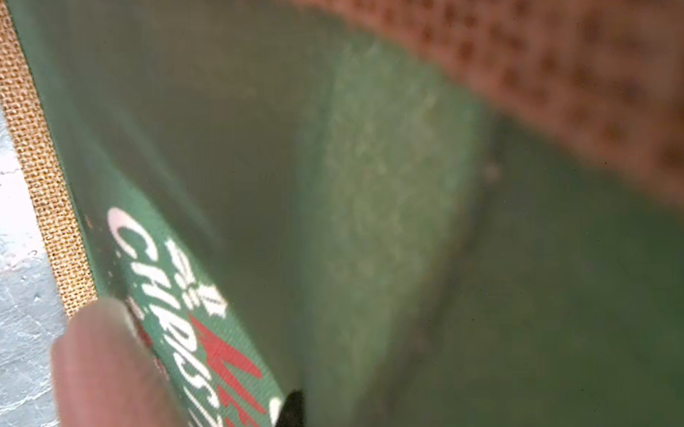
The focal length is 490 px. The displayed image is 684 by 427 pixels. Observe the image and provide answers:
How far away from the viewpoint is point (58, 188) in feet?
0.723

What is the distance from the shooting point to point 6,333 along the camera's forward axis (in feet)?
0.820

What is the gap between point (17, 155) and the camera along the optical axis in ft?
0.677

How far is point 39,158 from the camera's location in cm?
21.0

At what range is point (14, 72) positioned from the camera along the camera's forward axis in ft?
0.624
